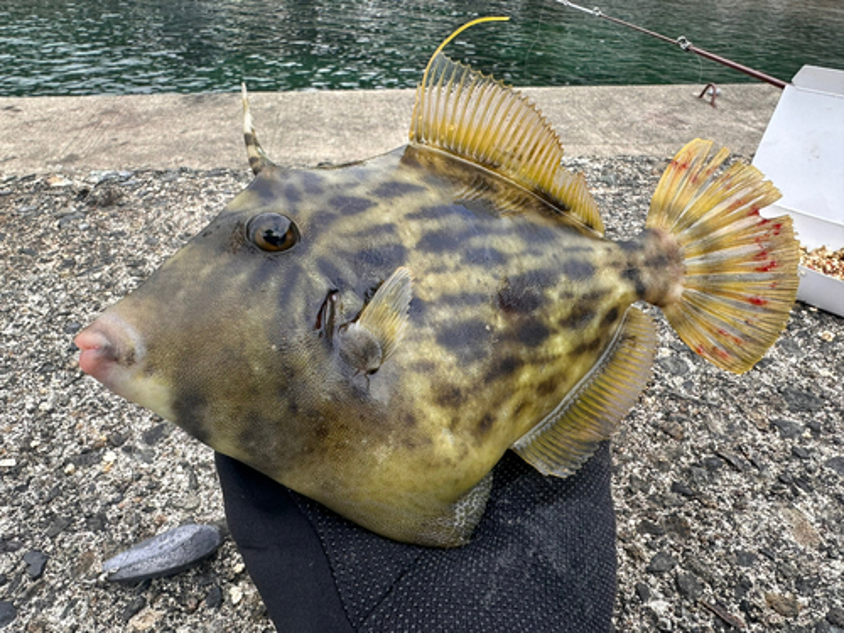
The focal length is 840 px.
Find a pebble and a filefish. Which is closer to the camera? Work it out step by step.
Pebble: at (164, 554), depth ≈ 33.9 cm
Filefish: at (441, 308), depth ≈ 25.9 cm
Compare the depths: 25.9 < 33.9
Answer: filefish
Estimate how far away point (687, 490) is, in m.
0.385
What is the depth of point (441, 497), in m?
0.263
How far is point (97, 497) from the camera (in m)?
0.378
